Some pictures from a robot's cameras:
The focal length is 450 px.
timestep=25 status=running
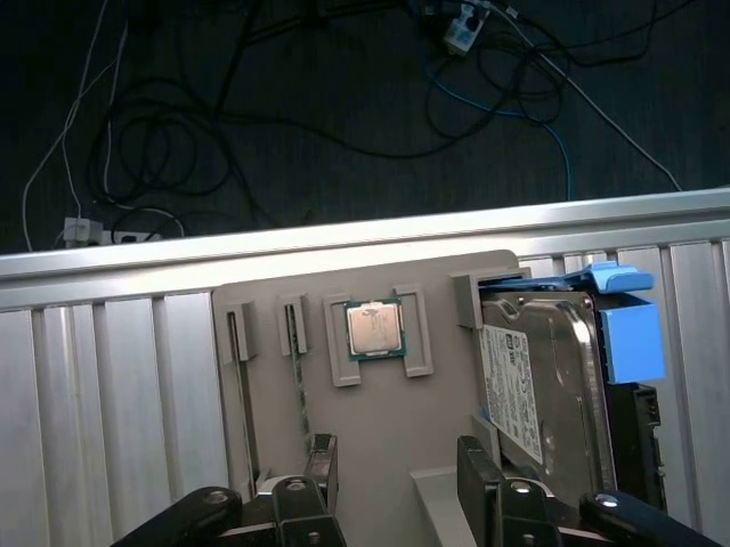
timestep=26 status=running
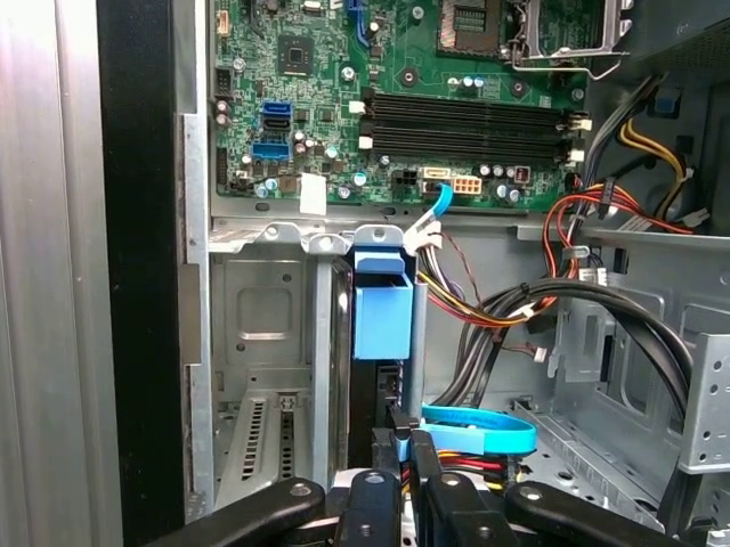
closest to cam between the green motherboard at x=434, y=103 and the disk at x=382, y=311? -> the disk
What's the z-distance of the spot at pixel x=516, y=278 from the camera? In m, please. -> 0.338 meters
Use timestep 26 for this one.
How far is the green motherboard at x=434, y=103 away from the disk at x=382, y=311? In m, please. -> 0.185 meters
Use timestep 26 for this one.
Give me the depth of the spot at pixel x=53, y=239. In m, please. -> 0.286 meters
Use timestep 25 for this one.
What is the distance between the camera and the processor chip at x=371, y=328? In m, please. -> 0.290 meters
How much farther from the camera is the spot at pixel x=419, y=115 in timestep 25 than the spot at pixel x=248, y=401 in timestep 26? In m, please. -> 0.860 meters
